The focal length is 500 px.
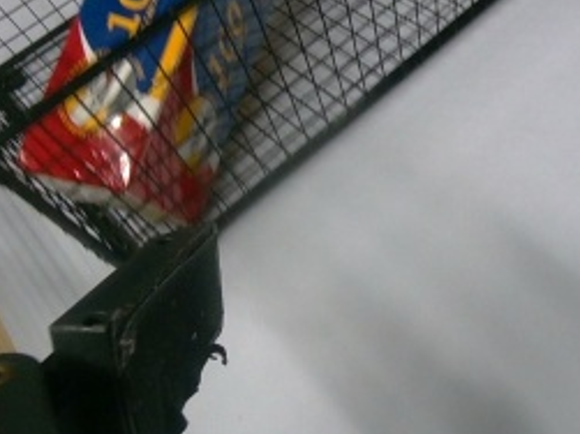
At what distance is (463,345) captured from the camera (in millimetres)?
185

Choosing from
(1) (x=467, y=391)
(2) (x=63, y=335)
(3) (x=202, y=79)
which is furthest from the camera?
(3) (x=202, y=79)

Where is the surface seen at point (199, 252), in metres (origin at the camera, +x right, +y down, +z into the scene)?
(-0.015, 0.006, 0.087)

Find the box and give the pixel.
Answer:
(130, 81)

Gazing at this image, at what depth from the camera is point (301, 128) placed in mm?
256

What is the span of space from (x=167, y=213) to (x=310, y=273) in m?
0.06

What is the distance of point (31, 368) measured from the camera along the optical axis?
0.07 metres

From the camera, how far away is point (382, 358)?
0.19 meters

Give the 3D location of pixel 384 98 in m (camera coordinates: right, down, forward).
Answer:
(0.049, -0.061, 0.253)

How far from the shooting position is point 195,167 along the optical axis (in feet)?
0.73

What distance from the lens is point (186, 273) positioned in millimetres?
82

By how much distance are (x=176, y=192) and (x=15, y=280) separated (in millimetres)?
105

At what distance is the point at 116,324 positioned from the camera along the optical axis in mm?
66

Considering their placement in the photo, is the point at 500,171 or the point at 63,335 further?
the point at 500,171

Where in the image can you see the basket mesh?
(340, 58)

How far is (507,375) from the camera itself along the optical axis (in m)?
0.17

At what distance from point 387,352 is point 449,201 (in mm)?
72

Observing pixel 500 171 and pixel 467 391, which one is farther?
pixel 500 171
